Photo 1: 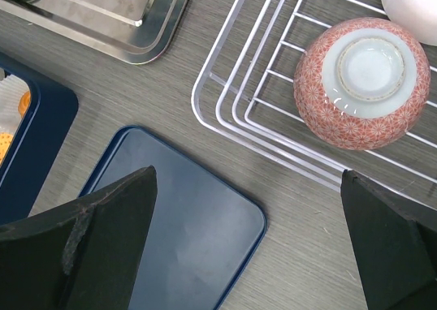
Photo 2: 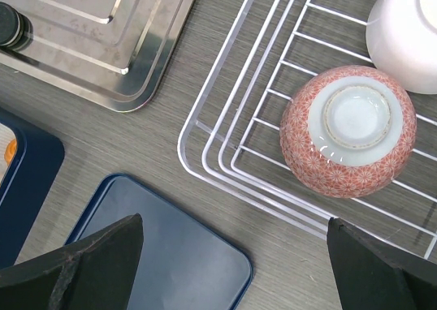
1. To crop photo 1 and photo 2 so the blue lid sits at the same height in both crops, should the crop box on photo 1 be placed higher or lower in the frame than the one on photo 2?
higher
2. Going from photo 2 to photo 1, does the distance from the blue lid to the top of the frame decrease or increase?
decrease
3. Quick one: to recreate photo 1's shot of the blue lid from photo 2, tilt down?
yes
